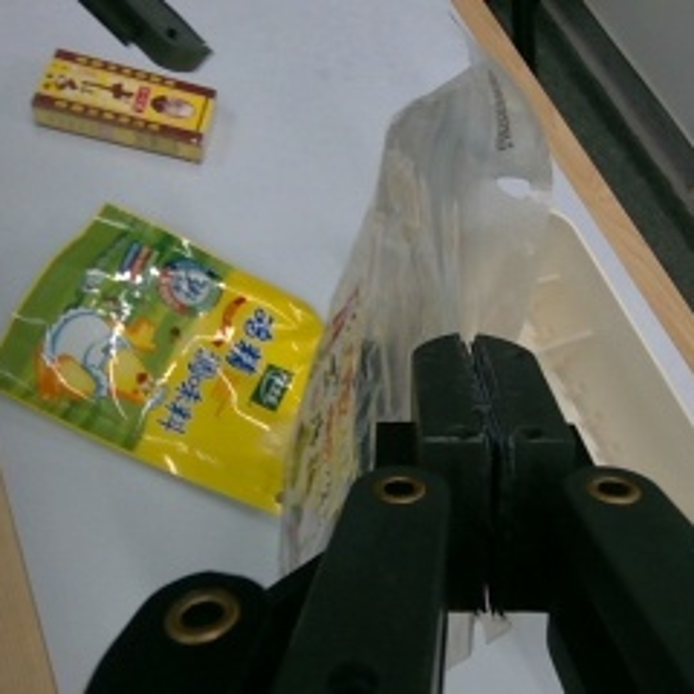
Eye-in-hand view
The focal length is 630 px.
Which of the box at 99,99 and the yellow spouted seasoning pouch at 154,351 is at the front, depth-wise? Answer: yellow spouted seasoning pouch
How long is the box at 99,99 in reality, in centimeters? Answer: 11.9
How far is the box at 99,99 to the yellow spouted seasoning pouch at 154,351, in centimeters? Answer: 20.7
